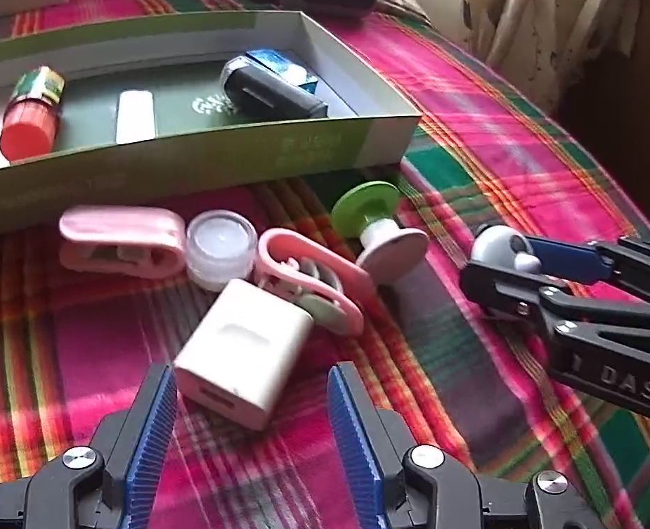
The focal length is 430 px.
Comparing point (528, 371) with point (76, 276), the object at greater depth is point (528, 371).
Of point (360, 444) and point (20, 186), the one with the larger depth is point (20, 186).
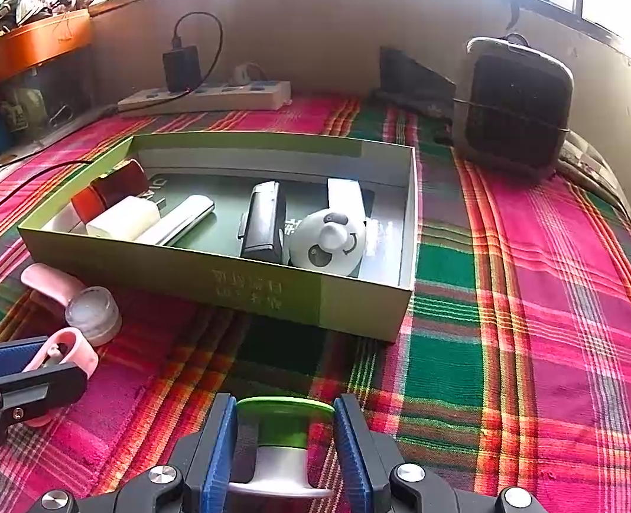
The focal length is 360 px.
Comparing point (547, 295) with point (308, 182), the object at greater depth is point (308, 182).
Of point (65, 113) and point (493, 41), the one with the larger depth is point (65, 113).
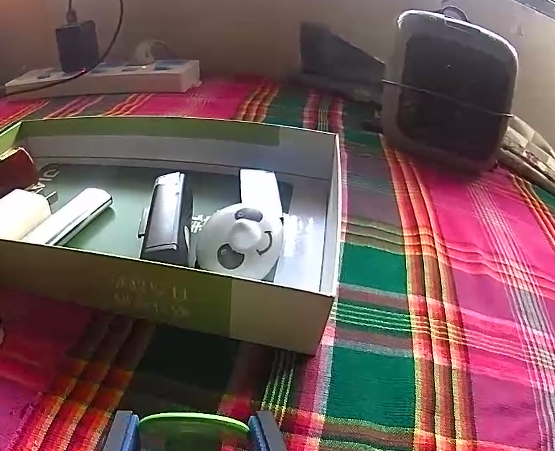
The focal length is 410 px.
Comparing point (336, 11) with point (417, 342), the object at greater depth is point (336, 11).
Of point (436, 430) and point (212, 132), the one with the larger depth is point (212, 132).
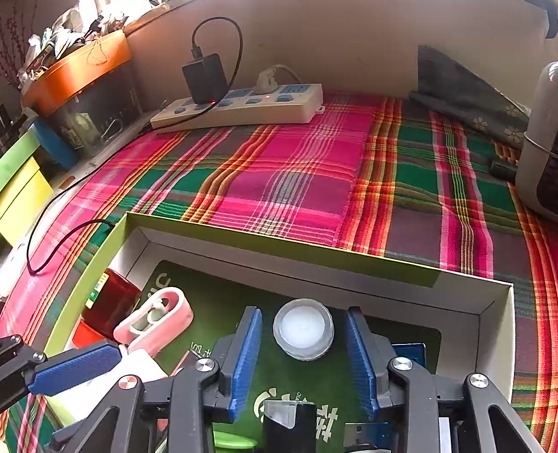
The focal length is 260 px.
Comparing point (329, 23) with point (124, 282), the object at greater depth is point (329, 23).
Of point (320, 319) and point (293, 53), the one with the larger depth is point (293, 53).
